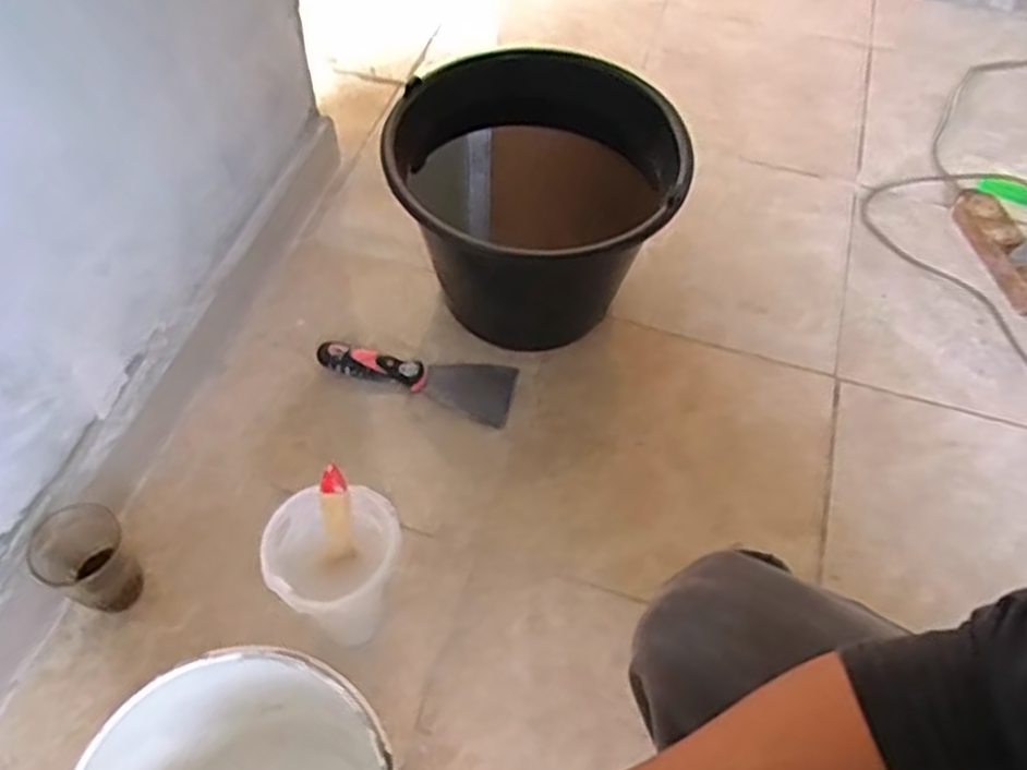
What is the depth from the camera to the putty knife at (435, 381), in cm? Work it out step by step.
Opposite edges: (317, 350), (512, 399)
True span across the view ≈ 20.2 cm
Span in the image = √((512 − 317)² + (399 − 350)²) = 201 px
Focal length ≈ 820 px
Distance = focal length × true span ÷ span in the image = 820 × 20.2 ÷ 201 = 82.4 cm
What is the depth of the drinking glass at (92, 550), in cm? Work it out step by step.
Opposite edges: (27, 565), (140, 565)
True span across the view ≈ 9.2 cm
Span in the image = 140 − 27 = 113 px
Distance = focal length × true span ÷ span in the image = 820 × 9.2 ÷ 113 = 66.8 cm
